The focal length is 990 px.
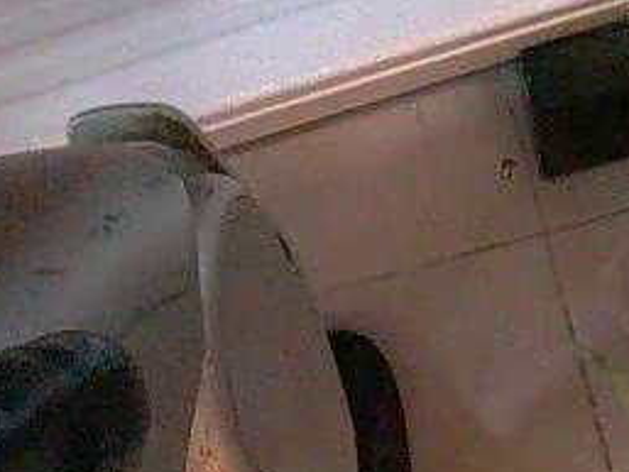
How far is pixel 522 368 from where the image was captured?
554 mm

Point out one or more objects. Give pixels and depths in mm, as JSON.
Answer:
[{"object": "pale tiled floor", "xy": [566, 421], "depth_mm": 547}]

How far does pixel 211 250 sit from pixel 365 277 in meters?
0.379

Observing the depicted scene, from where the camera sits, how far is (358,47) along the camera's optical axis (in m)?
0.439

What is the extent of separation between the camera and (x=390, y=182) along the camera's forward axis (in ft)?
1.836

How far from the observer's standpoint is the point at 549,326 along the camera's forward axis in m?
0.551

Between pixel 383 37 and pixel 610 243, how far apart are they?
0.633 feet

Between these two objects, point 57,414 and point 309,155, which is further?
point 309,155

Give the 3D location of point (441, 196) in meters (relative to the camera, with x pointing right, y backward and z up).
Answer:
(0.072, -0.557, 0.022)

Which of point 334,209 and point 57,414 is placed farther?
point 334,209

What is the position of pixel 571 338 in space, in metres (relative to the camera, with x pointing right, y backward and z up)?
(0.145, -0.547, -0.058)

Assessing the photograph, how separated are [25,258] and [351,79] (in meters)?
0.351

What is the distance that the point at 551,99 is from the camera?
513 millimetres

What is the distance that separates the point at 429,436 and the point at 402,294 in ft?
0.273

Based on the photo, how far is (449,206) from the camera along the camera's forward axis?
0.558 meters

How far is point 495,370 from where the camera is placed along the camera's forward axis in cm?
55.8

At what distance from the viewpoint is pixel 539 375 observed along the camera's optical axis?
552 millimetres
